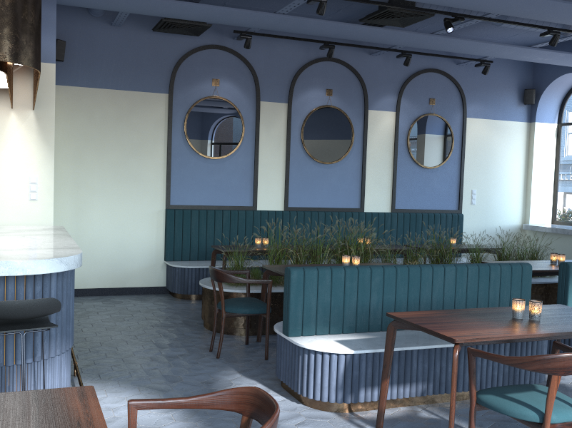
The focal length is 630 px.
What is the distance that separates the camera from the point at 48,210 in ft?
20.8

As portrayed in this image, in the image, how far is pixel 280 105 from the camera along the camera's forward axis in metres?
8.98

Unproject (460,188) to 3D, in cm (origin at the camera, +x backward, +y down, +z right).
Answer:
(-1024, -40, 278)

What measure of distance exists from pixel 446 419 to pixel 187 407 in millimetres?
2476

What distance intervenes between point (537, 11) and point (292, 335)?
14.4 ft

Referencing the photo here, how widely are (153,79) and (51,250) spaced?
193 inches

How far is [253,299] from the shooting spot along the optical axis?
578cm

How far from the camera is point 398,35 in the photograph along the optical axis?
7.94m

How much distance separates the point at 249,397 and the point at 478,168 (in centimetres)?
874

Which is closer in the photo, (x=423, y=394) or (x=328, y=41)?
(x=423, y=394)

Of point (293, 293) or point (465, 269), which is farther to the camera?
point (465, 269)

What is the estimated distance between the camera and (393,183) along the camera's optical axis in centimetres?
975

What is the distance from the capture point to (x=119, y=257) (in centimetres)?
823

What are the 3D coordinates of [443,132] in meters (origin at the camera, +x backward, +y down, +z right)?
(-10.06, -1.28, 2.46)

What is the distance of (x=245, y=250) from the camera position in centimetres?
738

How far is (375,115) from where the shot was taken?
377 inches

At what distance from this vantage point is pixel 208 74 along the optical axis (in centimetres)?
855

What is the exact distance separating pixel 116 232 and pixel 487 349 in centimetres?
513

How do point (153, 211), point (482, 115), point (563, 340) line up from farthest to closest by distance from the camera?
point (482, 115), point (153, 211), point (563, 340)

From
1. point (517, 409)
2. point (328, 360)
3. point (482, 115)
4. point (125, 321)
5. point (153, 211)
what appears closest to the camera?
point (517, 409)

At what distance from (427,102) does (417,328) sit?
657 centimetres

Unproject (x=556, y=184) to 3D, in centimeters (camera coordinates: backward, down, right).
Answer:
(-1082, -49, 452)

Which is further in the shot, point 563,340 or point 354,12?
point 354,12
